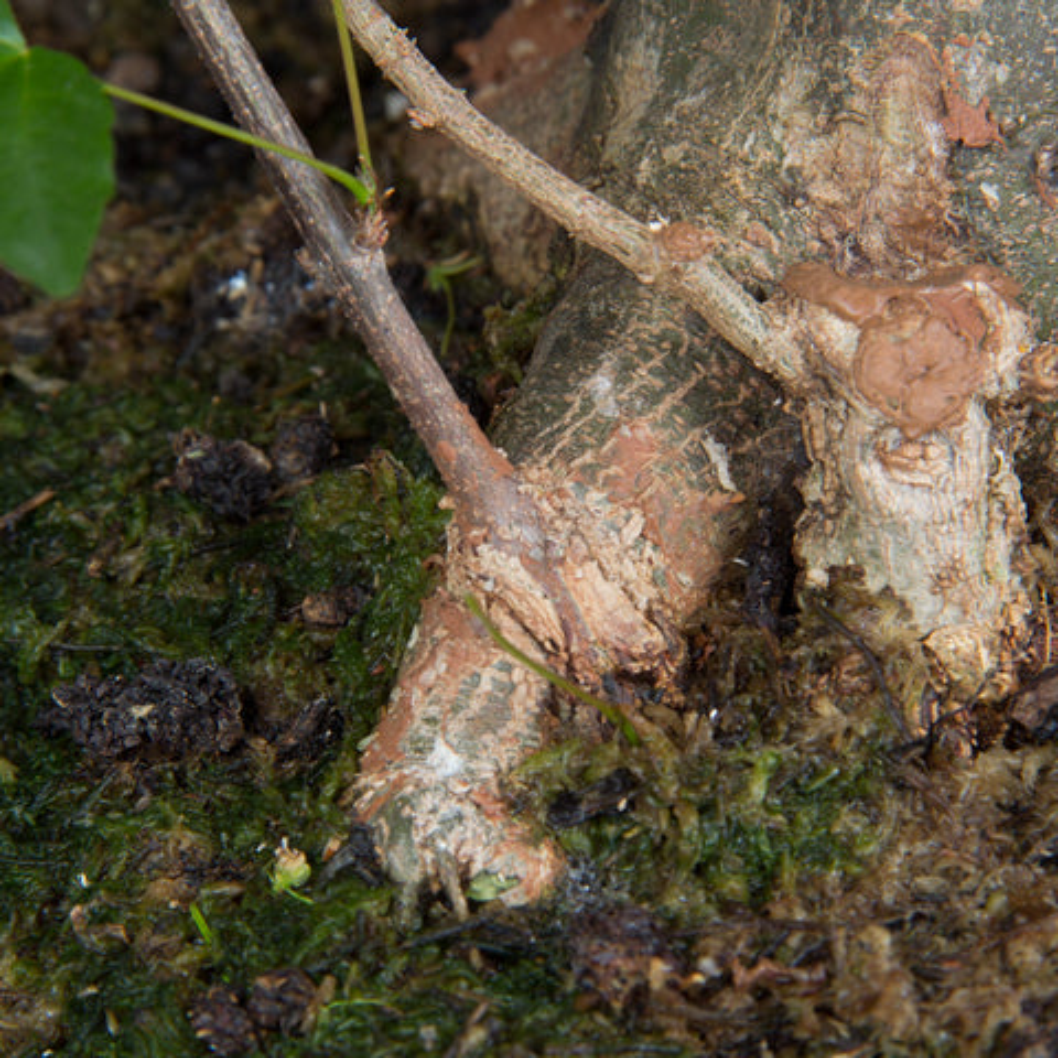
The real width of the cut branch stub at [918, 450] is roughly 0.013m.
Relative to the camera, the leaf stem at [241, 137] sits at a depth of 0.094m.
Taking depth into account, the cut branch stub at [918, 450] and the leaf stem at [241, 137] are 0.046m apart.
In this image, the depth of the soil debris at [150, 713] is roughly 0.109m.
